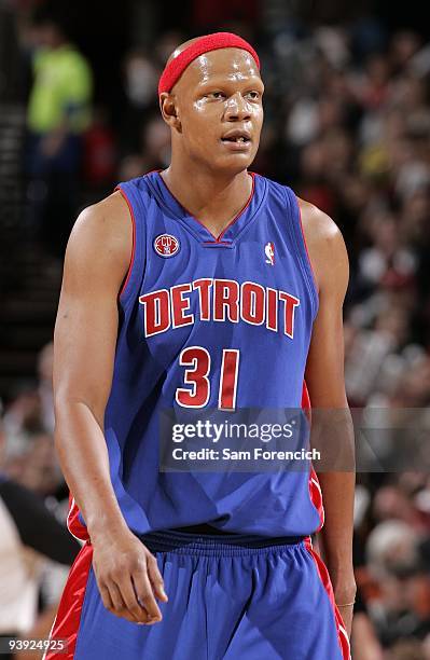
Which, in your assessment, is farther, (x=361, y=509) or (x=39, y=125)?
(x=39, y=125)

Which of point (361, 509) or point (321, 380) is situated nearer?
point (321, 380)

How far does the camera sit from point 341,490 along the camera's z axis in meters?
6.73

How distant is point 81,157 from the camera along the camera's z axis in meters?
26.3

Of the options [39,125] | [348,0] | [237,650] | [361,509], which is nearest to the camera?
[237,650]

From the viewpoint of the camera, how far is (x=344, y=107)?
949 inches

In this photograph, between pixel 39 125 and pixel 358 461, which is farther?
pixel 39 125

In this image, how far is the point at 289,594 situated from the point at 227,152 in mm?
1046

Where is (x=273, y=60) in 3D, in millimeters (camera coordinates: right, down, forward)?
(595, -2751, 27531)

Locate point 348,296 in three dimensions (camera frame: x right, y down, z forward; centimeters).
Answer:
(99, -25, 1994)

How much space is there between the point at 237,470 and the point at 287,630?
386mm

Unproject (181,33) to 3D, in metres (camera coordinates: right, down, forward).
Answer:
(-0.39, -3.41, 31.02)

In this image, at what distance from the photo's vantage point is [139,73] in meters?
28.2

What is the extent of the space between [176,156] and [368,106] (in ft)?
58.0

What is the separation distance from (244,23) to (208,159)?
80.3 ft

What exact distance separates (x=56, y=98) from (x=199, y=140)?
2048cm

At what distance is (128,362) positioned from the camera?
6367 mm

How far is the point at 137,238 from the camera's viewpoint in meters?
6.30

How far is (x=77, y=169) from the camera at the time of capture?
26031 mm

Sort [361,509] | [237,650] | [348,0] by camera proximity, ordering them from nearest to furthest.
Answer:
[237,650]
[361,509]
[348,0]

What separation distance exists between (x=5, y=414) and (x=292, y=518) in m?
14.8

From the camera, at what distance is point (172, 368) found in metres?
6.26

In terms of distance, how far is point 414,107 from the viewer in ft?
73.4
